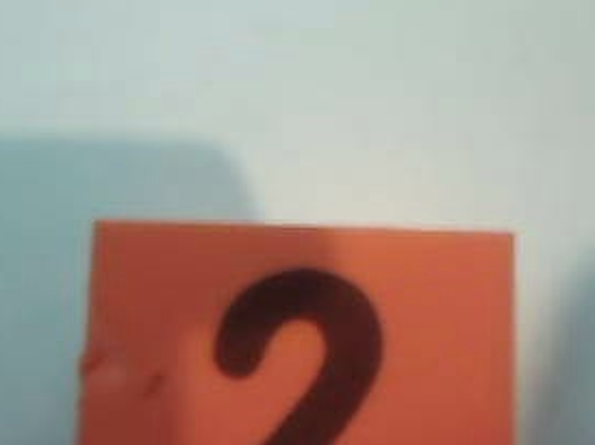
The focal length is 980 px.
### Need to know if the surface at x=326, y=189 is further from the camera than the surface at x=129, y=229.
yes

### Find the depth of the surface at x=589, y=202. (in inches)
6.6 inches

### Can you tell how far the surface at x=387, y=7 is from the camera, in inches?
6.8 inches

### Estimate the distance from the camera to the surface at x=520, y=66. (in inches)
6.7 inches

### Tell me how far into the scene the surface at x=270, y=176 sits, measured from the camera. (in inches)
6.6 inches

### From where this photo was taken, how far away is the surface at x=313, y=176, in inches?
6.6 inches

